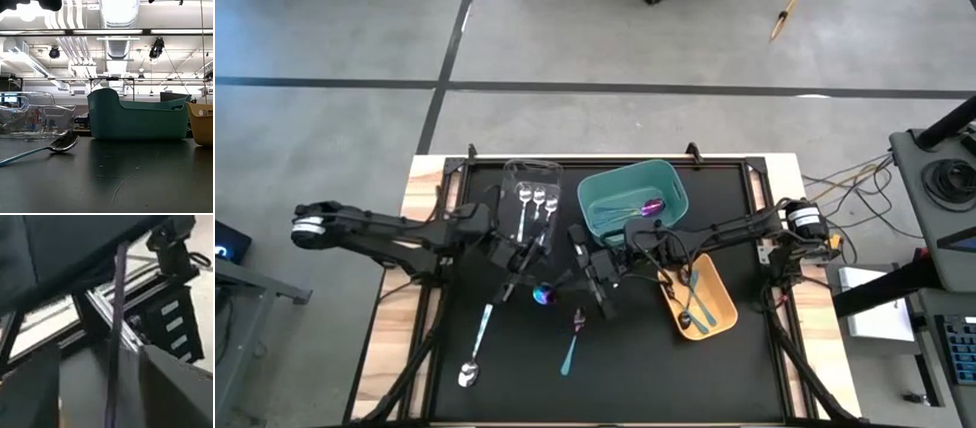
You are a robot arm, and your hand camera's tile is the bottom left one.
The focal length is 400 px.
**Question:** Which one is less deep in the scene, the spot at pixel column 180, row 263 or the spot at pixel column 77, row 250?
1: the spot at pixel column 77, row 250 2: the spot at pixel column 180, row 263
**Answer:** 1

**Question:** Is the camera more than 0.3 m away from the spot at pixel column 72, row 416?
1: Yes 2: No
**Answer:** 1

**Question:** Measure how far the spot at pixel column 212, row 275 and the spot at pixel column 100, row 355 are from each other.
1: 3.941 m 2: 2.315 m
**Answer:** 2

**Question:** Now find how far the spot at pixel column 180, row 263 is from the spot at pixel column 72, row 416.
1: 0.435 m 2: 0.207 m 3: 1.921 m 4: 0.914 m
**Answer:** 1

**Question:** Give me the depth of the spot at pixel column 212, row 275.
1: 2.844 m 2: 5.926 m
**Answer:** 1

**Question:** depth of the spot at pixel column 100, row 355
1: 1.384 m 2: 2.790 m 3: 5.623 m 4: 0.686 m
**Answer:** 4

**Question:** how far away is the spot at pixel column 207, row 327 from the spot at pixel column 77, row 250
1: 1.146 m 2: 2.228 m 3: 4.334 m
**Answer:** 2

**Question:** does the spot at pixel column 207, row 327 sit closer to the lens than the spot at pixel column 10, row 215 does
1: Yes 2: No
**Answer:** 2

